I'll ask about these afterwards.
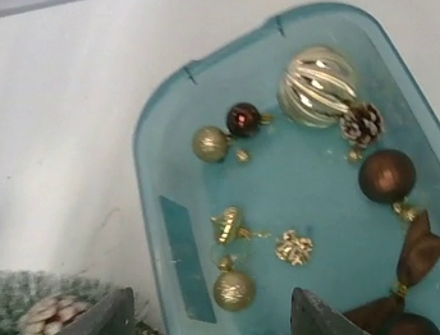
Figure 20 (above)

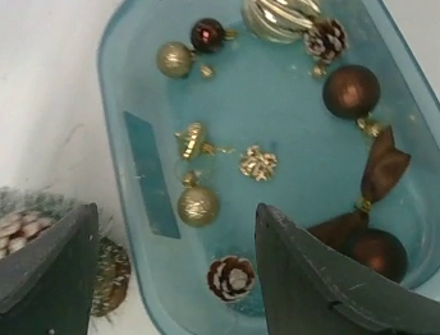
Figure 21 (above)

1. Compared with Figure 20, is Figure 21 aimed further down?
Yes
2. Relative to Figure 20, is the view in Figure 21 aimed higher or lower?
Lower
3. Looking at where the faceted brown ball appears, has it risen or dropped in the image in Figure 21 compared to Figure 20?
Risen
